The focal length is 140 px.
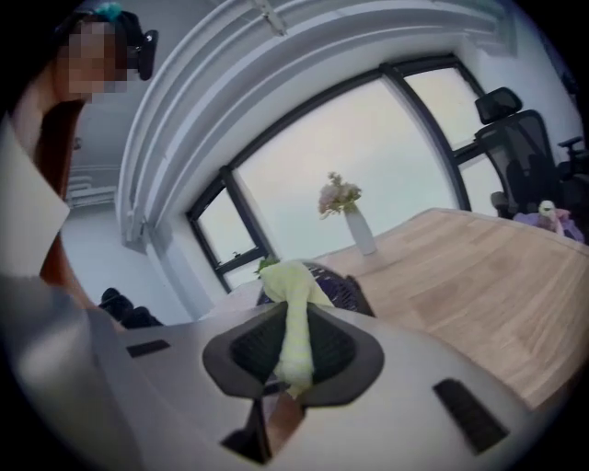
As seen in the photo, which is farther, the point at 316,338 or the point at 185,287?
the point at 185,287

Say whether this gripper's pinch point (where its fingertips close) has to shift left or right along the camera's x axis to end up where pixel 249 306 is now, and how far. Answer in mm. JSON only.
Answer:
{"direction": "left", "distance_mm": 204}

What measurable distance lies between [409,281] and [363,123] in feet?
3.666

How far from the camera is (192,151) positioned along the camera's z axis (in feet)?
3.142

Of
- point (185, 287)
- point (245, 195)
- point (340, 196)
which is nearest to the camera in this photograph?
point (340, 196)

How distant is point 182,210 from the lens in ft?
4.864

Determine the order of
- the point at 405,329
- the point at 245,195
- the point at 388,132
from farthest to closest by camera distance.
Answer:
1. the point at 245,195
2. the point at 388,132
3. the point at 405,329

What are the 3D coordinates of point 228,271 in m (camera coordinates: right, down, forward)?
(-0.871, 0.459, 1.619)

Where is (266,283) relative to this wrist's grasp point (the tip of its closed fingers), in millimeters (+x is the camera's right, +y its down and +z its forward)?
(-20, -11, 8)

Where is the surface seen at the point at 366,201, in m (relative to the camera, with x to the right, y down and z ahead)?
(0.516, -0.252, 0.963)

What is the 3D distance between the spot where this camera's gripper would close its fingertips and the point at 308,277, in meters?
0.025

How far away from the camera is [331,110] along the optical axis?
2.798 feet

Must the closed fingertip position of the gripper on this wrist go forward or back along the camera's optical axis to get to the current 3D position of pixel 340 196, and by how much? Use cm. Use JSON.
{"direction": "forward", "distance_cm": 33.4}

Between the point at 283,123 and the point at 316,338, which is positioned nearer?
the point at 316,338

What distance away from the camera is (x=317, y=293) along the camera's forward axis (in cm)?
11.1

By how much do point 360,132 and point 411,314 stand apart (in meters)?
1.146

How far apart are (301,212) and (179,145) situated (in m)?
1.236

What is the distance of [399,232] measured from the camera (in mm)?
513

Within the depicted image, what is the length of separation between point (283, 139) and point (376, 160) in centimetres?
76.5

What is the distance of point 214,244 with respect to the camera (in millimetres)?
1643

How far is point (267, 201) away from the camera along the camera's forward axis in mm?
1248

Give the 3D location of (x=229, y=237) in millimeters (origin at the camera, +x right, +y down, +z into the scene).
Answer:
(-784, 27, 1506)

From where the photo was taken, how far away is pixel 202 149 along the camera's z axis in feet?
3.027

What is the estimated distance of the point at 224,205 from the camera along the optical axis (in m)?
1.386

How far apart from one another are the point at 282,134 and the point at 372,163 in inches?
30.00

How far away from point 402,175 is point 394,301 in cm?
99.6
